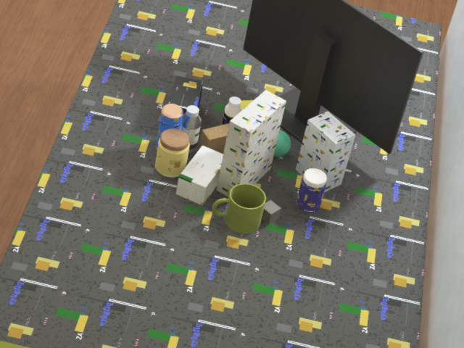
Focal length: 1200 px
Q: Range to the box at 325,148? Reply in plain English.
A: Depth: 289cm.
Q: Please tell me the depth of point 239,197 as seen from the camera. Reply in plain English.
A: I'd estimate 286cm.
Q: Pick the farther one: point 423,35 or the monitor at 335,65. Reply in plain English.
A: I'd go with point 423,35.
